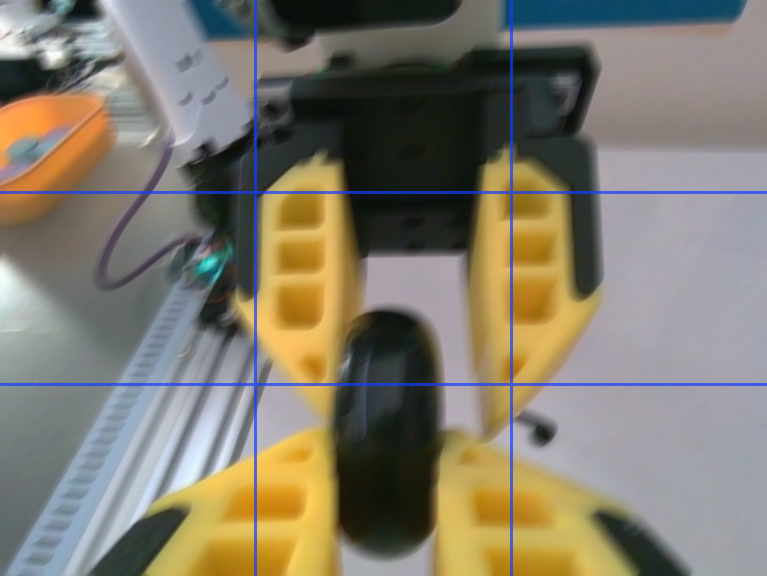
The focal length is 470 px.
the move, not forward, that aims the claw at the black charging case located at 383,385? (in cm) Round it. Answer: left 0 centimetres; up 2 centimetres
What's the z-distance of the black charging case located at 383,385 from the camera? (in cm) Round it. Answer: 8 centimetres
